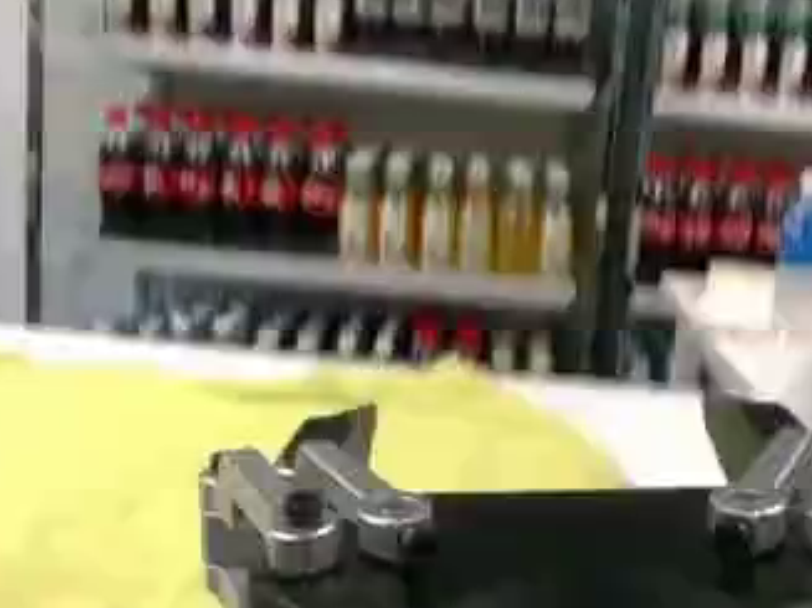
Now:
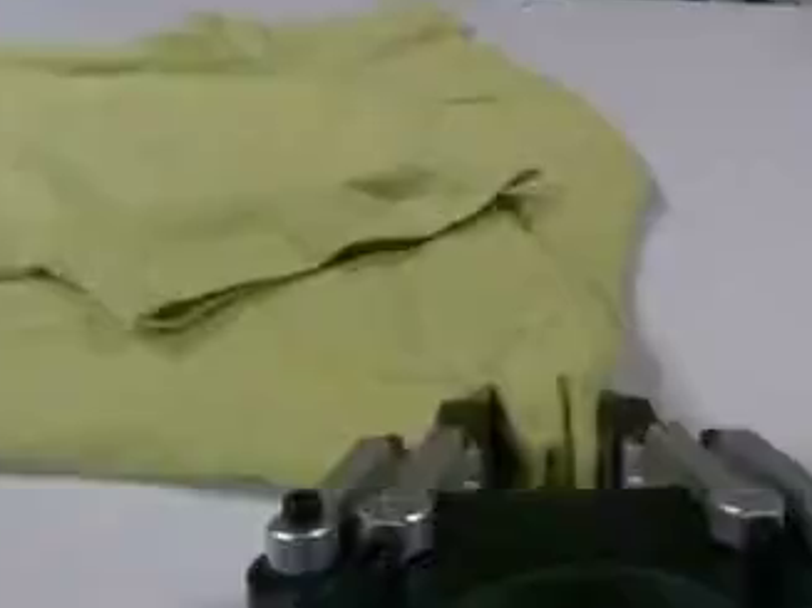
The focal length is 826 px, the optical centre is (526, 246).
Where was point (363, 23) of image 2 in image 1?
[407, 399]
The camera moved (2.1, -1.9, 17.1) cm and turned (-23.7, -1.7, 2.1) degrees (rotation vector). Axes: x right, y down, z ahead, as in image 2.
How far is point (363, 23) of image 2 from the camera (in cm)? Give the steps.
In image 1: (407, 399)
Lens distortion: small
Without the rotation = (407, 399) rotated by (23.7, 1.7, -2.1) degrees = (431, 56)
Parallax in x = 431 - 363 = 68 px
Pixels from centre = 431 - 526 = -95 px
Depth = (focal length * move right - pixels from centre * move ahead) / parallax = (826 * 2.1 - (-95) * 17.1) / 68 = (1734.6 - (-1624.5)) / 68 = 3359.1 / 68 = 49.4 cm
